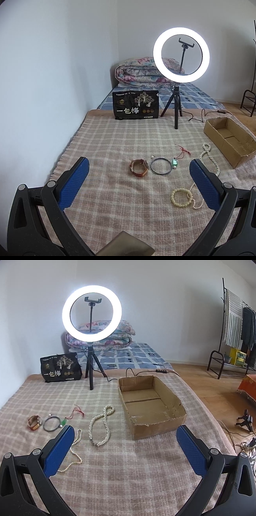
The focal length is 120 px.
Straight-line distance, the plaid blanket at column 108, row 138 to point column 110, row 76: 89.6 centimetres.
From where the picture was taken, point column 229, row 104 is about 156.3 centimetres away.
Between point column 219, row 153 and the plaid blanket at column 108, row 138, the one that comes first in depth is point column 219, row 153.
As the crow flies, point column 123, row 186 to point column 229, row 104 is 226.7 centimetres.
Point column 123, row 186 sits 31.9 centimetres from the camera.
